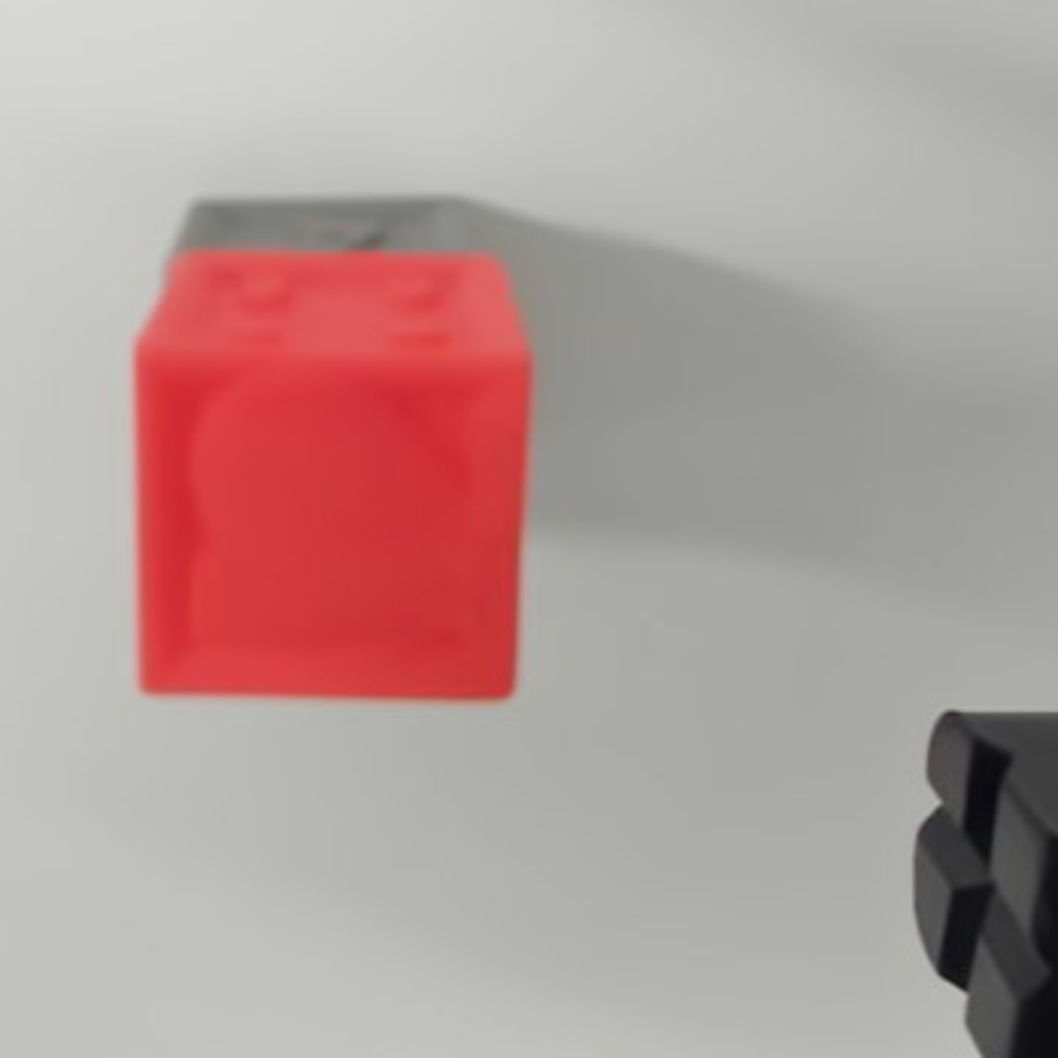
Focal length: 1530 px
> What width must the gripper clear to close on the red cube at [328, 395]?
roughly 52 millimetres
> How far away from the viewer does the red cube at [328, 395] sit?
roughly 206 millimetres
